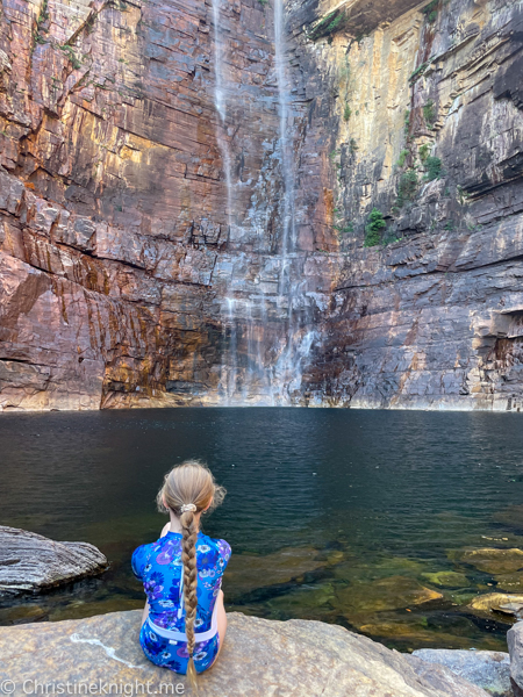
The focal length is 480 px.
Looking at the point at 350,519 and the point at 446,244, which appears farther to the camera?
the point at 446,244

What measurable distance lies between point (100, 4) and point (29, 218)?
2811cm

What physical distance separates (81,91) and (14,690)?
186ft

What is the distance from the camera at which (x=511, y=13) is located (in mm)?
42906

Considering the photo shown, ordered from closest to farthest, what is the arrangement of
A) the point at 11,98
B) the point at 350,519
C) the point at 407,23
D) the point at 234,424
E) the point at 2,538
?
the point at 2,538 → the point at 350,519 → the point at 234,424 → the point at 11,98 → the point at 407,23

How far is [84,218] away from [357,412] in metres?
31.8

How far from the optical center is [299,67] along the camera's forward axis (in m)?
61.8

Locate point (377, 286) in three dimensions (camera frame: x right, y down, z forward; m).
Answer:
(12.21, -6.57, 50.75)

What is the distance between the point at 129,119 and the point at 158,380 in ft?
93.2

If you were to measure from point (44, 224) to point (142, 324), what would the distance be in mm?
12760

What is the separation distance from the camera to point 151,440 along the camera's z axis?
22.1 metres

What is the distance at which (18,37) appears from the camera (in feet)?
147

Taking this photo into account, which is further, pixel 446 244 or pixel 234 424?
pixel 446 244

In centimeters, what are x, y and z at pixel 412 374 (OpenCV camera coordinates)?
(1382, 240, 4412)

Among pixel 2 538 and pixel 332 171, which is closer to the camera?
pixel 2 538

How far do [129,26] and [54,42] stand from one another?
1057cm

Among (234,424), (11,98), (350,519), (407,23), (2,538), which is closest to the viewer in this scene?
(2,538)

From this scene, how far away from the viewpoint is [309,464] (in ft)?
55.0

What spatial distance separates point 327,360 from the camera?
52.2 metres

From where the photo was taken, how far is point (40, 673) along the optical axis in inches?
105

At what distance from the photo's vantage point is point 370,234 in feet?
177

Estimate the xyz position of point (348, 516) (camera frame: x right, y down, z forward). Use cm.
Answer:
(188, 365, 1045)

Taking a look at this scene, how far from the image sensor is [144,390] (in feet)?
156
